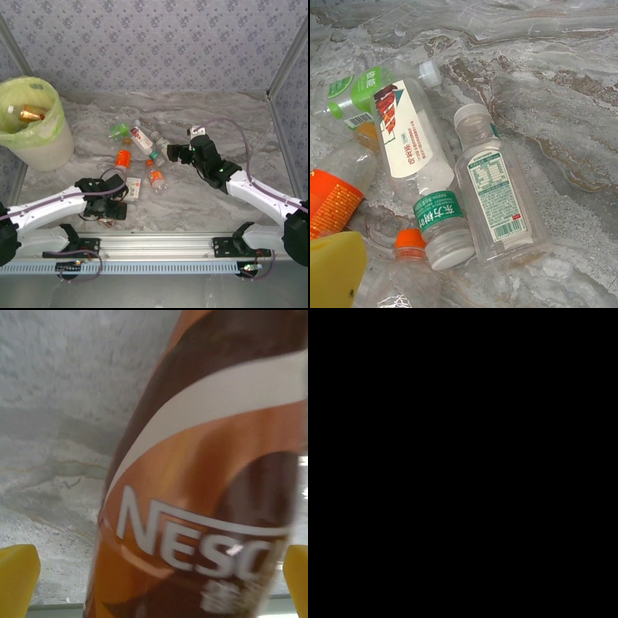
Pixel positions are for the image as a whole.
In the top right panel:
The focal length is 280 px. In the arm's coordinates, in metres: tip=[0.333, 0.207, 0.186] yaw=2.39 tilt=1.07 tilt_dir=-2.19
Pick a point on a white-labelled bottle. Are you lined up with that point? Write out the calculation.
White-labelled bottle: pixel (408, 140)
Going straight down, the gripper lands at: (551, 294)
Gap right in the picture ≈ -0.113 m
Gap up in the picture ≈ 0.127 m
Picture right, in the arm's axes = (cos(yaw), sin(yaw)) = (cos(2.39), sin(2.39)) = (-0.731, 0.683)
Picture up, in the arm's axes = (-sin(yaw), cos(yaw)) = (-0.683, -0.731)
Move = gap right · picture right + gap up · picture up = -0.113 · (-0.731, 0.683) + 0.127 · (-0.683, -0.731) = (-0.004, -0.170) m
New position = tip + move = (0.333, 0.207) + (-0.004, -0.170) = (0.329, 0.037) m
Distance to move = √((-0.004)² + (-0.170)²) = 0.170 m
Lined up (within 0.02 m)? 0.170 ≥ 0.02, so no
